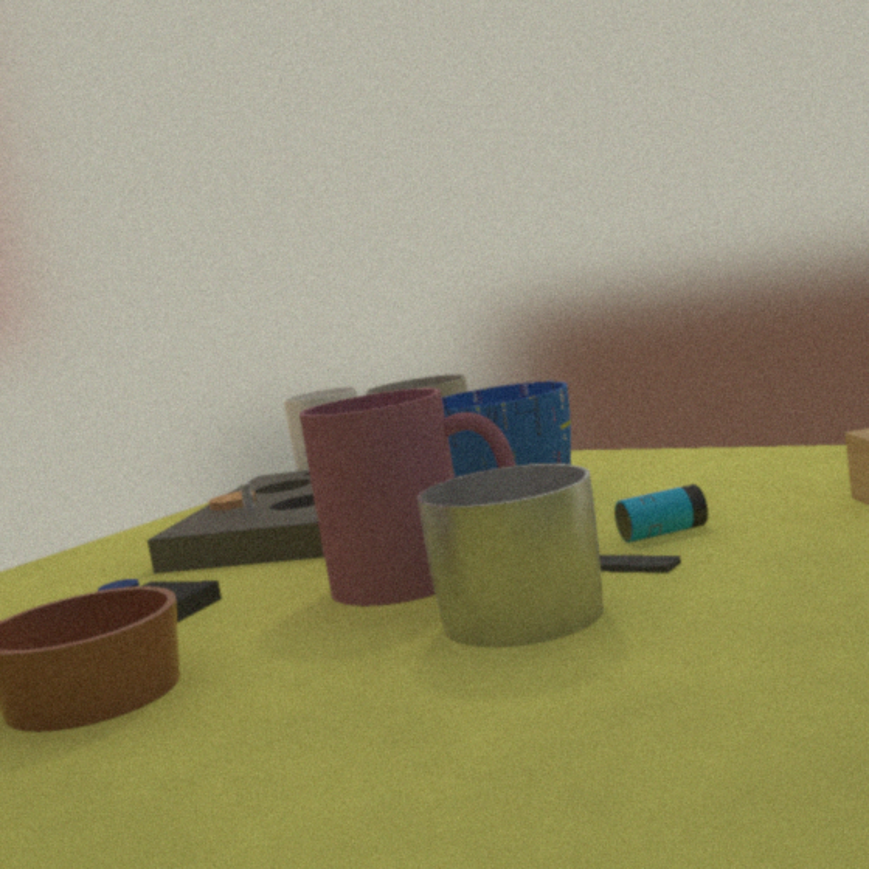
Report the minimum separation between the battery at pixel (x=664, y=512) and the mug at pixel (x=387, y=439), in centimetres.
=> 6.8 centimetres.
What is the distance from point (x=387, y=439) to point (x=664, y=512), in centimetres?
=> 17.6 centimetres.
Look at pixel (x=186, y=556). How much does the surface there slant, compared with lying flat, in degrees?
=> 90°.
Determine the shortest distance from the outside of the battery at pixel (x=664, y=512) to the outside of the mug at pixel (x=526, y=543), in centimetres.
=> 6.4 centimetres.
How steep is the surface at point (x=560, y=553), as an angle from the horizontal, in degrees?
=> 88°.
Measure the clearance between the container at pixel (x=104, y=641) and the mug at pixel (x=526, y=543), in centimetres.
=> 12.6 centimetres.
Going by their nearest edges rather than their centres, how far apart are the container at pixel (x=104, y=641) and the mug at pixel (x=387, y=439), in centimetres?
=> 10.2 centimetres.
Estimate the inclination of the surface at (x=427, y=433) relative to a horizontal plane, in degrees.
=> 90°.
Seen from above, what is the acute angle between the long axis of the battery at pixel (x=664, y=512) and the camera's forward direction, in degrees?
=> 76°.
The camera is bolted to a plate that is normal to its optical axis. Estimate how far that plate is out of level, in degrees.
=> 82°.
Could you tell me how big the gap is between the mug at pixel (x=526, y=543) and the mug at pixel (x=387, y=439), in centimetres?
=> 2.2 centimetres.
